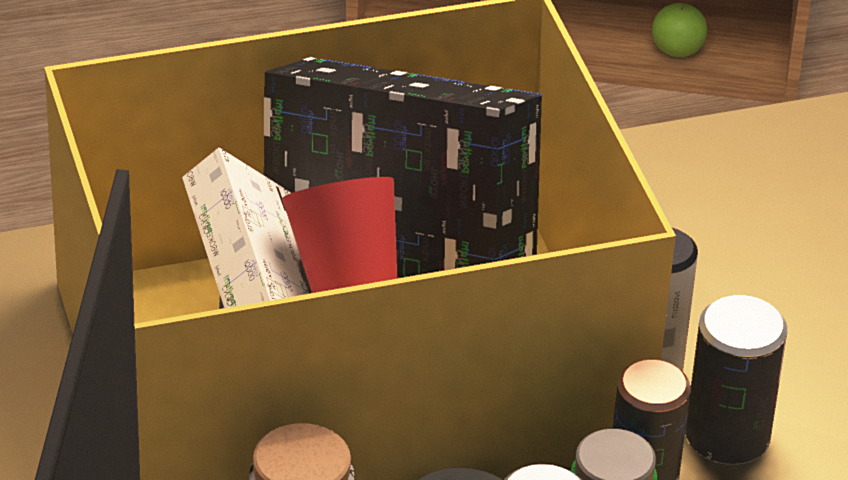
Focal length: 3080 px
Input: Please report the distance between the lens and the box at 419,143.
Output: 2.27 meters.
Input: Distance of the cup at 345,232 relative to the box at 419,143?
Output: 0.11 meters.
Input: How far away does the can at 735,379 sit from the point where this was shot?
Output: 2.29 meters.
